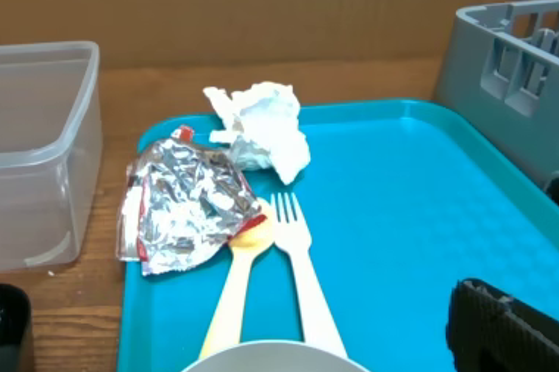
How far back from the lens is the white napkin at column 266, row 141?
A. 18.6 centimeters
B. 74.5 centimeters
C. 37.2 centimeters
C.
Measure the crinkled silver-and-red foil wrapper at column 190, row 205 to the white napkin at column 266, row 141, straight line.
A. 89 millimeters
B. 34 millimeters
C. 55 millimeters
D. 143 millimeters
A.
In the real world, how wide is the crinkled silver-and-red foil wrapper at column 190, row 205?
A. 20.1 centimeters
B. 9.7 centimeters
B.
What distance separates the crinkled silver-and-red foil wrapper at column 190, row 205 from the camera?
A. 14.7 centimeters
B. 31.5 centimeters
B.
